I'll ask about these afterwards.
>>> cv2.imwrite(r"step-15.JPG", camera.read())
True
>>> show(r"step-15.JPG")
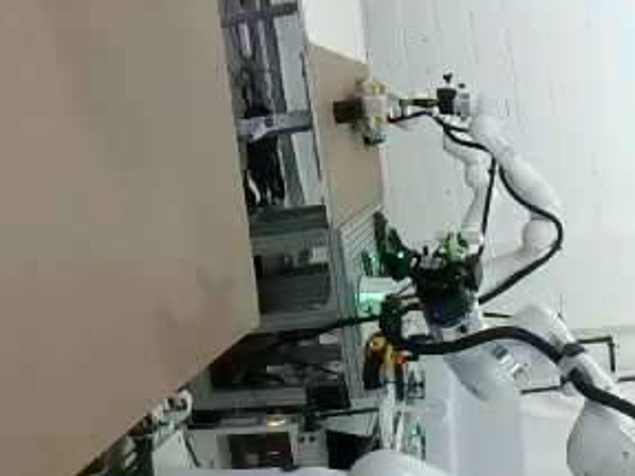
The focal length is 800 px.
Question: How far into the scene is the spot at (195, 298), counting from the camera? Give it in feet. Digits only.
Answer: 3.1

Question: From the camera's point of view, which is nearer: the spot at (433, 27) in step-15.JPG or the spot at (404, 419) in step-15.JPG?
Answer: spot at (404, 419) in step-15.JPG

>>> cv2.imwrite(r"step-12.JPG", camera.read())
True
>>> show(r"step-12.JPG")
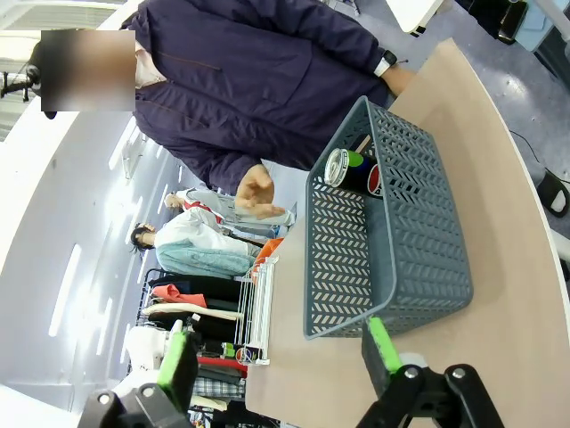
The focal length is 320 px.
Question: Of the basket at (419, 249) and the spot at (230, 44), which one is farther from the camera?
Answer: spot at (230, 44)

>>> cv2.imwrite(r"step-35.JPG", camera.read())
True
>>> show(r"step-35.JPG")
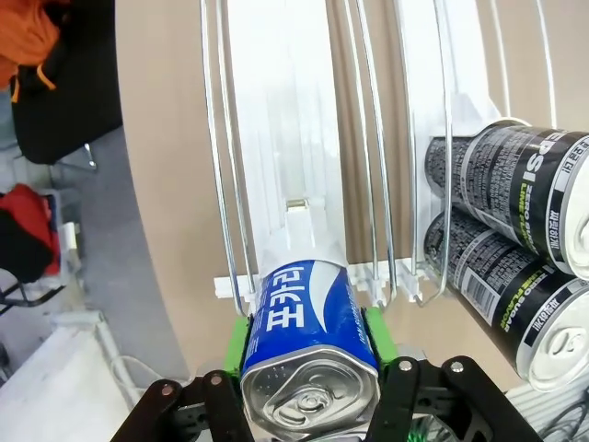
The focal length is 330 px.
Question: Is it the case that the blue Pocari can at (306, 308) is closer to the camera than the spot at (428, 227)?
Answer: yes

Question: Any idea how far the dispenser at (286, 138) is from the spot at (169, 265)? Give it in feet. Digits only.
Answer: 0.4

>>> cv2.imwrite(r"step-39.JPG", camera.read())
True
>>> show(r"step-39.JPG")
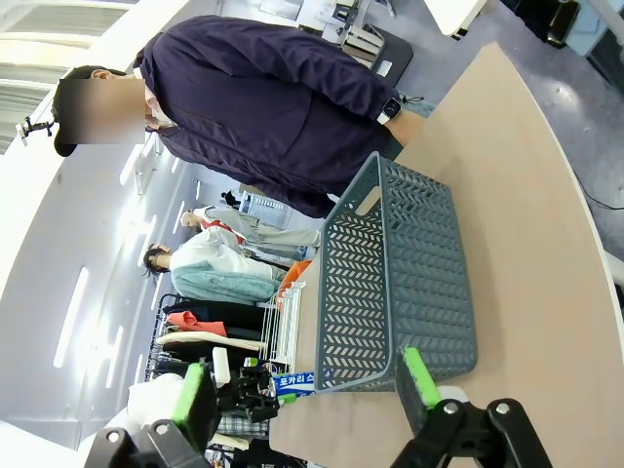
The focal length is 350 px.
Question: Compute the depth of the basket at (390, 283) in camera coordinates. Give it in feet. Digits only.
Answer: 1.2

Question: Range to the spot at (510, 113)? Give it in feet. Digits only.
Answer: 1.3

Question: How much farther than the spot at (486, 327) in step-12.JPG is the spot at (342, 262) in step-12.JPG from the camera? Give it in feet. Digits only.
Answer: 0.8

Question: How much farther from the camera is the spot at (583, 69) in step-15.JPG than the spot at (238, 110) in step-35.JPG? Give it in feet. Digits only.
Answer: 12.7

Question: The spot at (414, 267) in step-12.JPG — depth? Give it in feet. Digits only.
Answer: 1.0

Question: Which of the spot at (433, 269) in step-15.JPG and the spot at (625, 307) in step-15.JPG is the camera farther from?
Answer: spot at (625, 307) in step-15.JPG

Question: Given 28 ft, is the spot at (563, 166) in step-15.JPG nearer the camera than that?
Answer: yes

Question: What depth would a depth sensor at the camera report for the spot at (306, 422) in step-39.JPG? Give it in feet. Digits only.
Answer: 2.8

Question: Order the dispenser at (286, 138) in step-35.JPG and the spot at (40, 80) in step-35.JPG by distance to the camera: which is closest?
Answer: dispenser at (286, 138) in step-35.JPG

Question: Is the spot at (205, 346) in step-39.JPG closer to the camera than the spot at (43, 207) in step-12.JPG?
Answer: yes

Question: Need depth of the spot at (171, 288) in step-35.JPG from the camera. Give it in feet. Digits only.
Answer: 0.8

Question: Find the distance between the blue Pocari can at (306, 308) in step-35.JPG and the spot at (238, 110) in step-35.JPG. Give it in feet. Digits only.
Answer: 0.5

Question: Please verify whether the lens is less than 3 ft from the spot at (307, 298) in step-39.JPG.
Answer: no

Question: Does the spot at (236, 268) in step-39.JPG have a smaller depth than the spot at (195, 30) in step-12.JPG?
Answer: no

